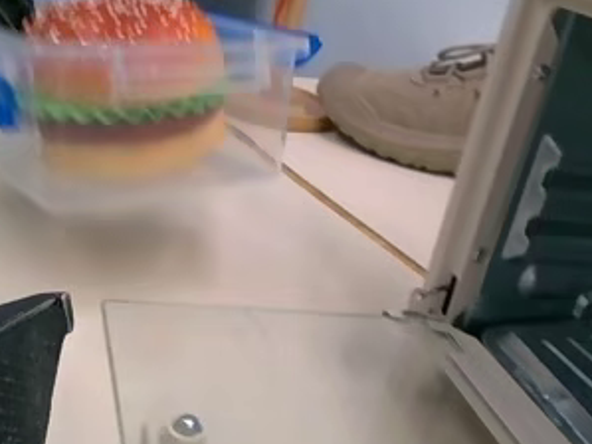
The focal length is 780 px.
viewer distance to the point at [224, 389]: 32.2 cm.
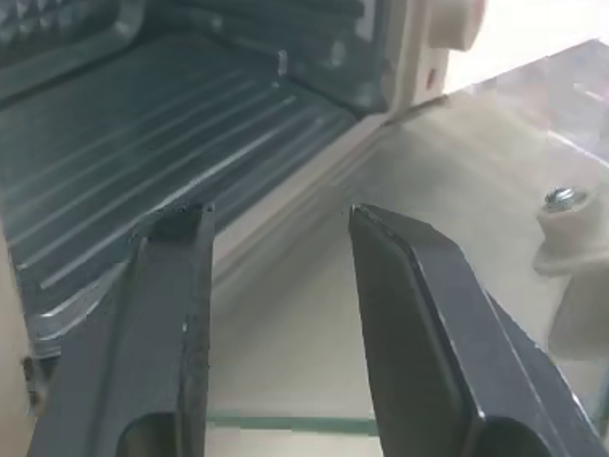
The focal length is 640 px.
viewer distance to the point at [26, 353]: 15.9 cm.
